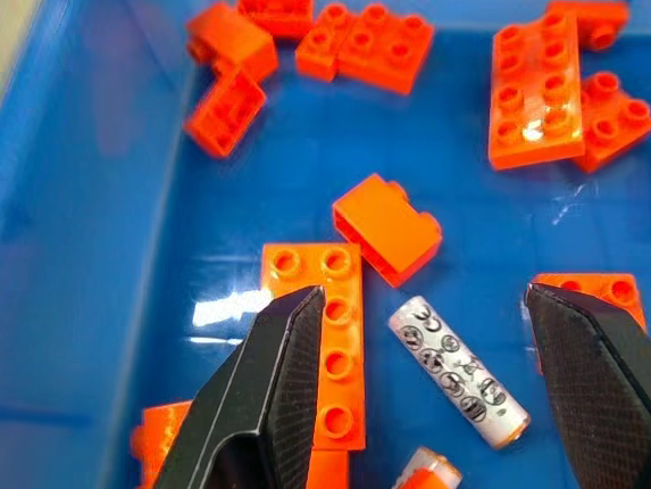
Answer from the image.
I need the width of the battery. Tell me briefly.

I'd say 0.5 inches.

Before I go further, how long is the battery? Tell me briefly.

It's about 1.9 inches long.

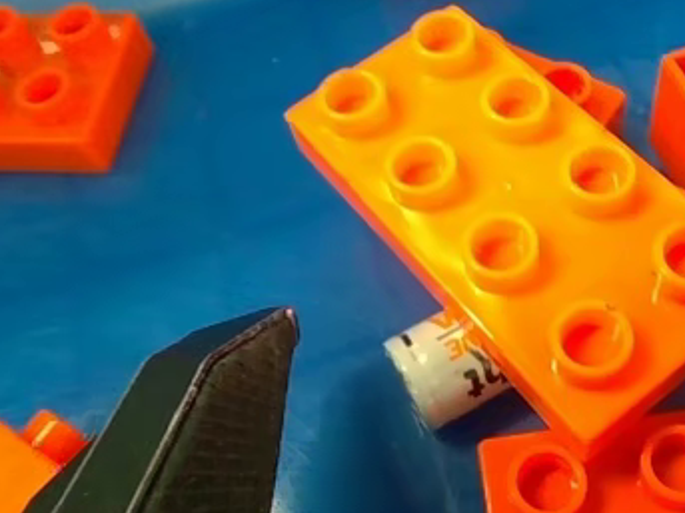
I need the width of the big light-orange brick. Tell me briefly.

I'd say 1.3 inches.

